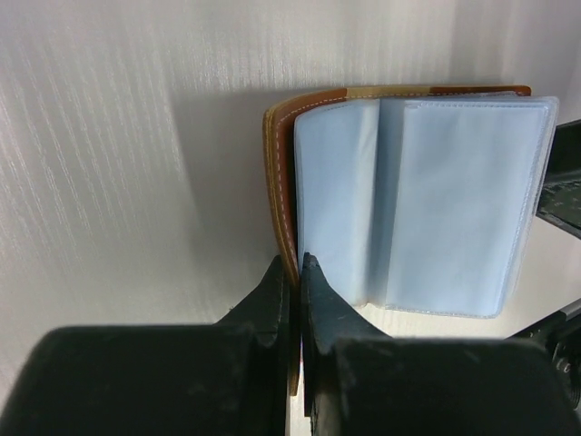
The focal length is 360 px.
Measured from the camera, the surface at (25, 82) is 9.1 cm away.
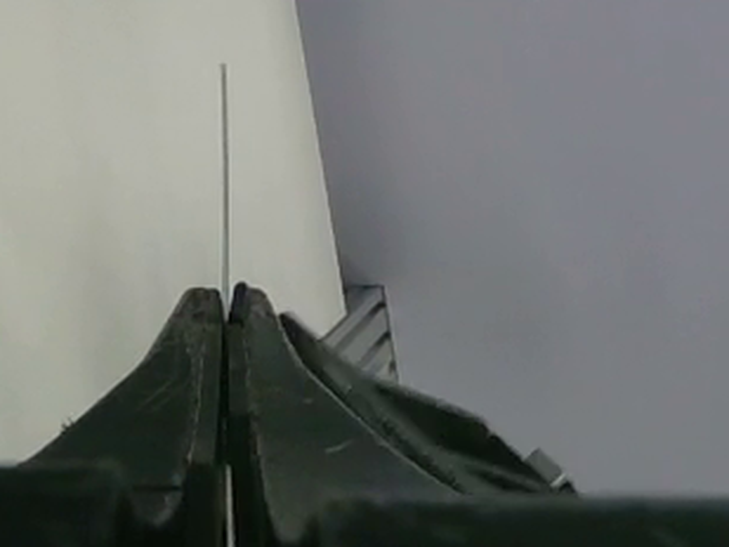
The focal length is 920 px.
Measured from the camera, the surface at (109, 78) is 48.8 cm away.
